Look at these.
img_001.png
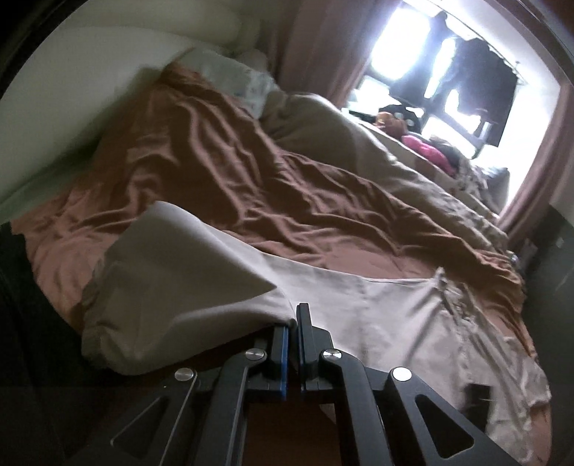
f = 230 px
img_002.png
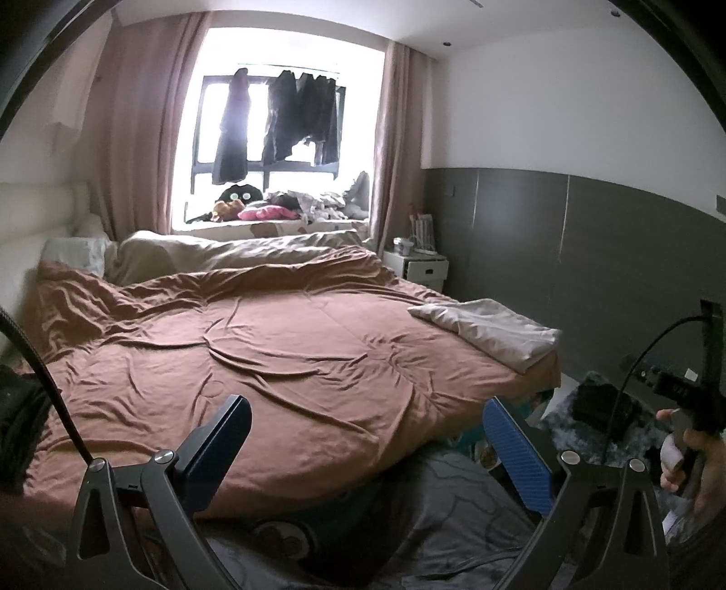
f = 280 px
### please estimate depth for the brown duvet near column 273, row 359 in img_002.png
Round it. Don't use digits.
sixty-one centimetres

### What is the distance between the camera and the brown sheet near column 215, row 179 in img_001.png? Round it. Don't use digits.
forty-two centimetres

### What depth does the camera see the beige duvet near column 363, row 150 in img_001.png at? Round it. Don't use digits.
eighty centimetres

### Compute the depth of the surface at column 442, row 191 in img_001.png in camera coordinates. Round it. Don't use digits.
ninety centimetres

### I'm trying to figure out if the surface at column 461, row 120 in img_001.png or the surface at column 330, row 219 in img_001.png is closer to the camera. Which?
the surface at column 330, row 219 in img_001.png

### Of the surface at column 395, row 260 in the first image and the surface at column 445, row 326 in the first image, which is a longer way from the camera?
the surface at column 395, row 260 in the first image

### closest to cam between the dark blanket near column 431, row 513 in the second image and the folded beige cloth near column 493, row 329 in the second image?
the dark blanket

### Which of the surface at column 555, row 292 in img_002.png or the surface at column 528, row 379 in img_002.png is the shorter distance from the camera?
the surface at column 528, row 379 in img_002.png

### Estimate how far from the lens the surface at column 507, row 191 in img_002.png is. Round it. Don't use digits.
one hundred fifty-five centimetres

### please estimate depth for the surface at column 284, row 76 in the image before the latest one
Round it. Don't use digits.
one hundred eleven centimetres

